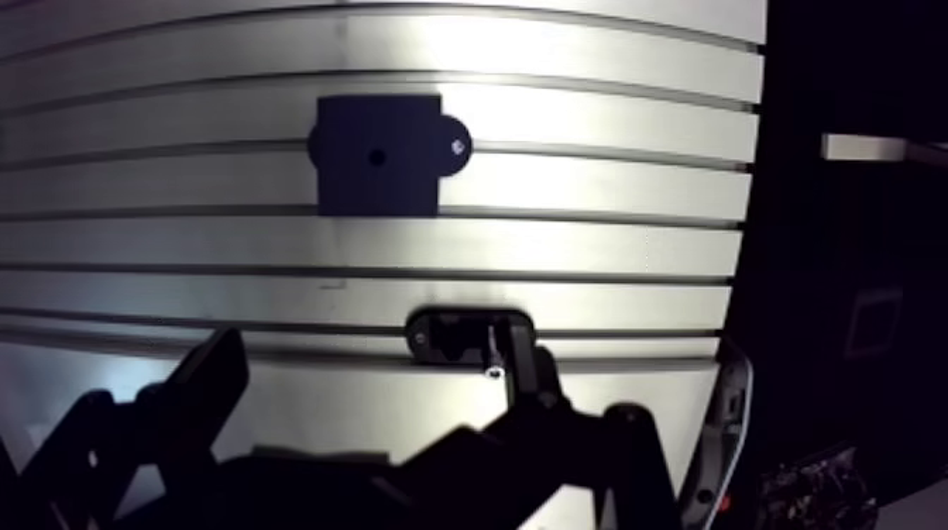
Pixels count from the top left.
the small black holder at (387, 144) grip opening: 0.072 m
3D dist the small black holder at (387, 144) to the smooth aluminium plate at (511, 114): 0.108 m
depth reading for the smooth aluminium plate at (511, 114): 0.375 m
